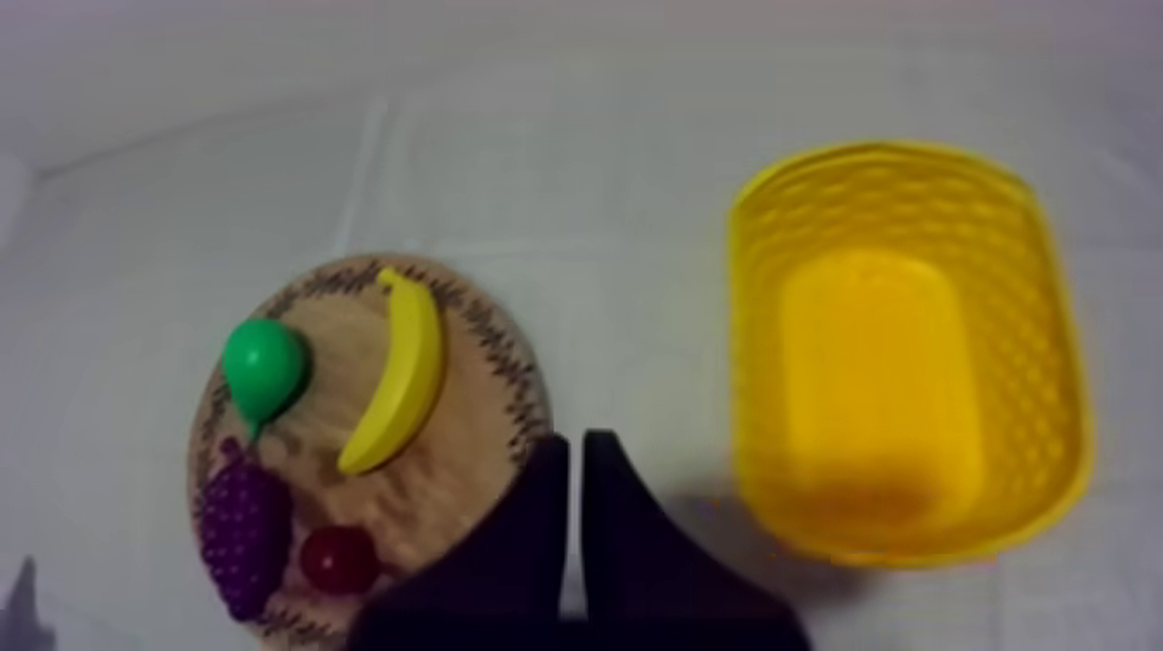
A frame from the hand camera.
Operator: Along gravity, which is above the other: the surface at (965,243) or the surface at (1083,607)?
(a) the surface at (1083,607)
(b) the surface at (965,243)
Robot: b
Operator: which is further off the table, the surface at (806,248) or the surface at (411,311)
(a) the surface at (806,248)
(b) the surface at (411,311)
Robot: b
